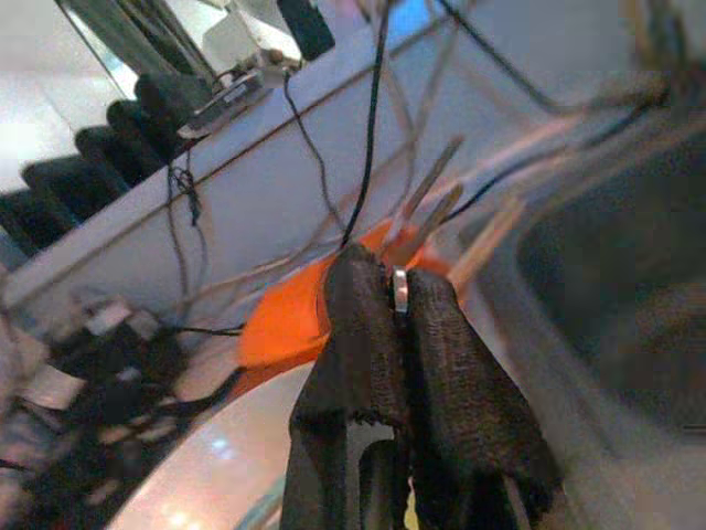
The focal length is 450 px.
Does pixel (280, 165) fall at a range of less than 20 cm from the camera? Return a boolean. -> false
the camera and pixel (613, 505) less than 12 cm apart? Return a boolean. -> false
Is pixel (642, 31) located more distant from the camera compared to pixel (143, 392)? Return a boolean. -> false
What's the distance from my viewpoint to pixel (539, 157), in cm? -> 48.0
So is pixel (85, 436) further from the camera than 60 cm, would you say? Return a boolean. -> false
